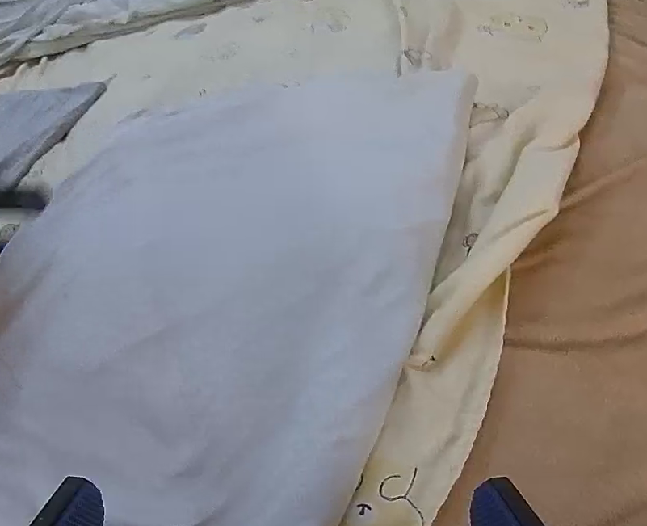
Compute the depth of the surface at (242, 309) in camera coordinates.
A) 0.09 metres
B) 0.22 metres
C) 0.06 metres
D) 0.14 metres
B) 0.22 metres
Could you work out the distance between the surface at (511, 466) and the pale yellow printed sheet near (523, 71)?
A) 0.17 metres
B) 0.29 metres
B) 0.29 metres
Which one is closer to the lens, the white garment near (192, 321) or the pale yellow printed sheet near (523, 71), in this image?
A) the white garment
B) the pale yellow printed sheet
A) the white garment
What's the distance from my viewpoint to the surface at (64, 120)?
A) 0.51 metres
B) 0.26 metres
A) 0.51 metres
